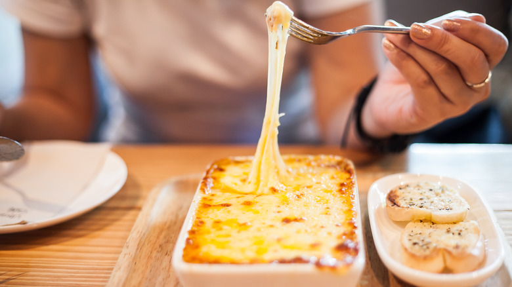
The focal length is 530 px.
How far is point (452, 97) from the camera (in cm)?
41.2
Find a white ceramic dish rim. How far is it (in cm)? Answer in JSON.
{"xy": [258, 267], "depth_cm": 31.5}
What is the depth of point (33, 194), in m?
0.471
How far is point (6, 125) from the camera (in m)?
0.610
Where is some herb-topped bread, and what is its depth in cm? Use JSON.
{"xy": [426, 203], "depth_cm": 38.6}
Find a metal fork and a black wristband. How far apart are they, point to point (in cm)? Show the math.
Metal fork: at (327, 36), depth ≈ 39.6 cm
Black wristband: at (368, 139), depth ≈ 52.2 cm
Difference in the image plane ≈ 9.5 cm
Depth difference = 52.2 - 39.6 = 12.6 cm
Straight-line distance = √(difference in the image plane² + depth difference²) = √(9.5² + 12.6²) = 15.8 cm
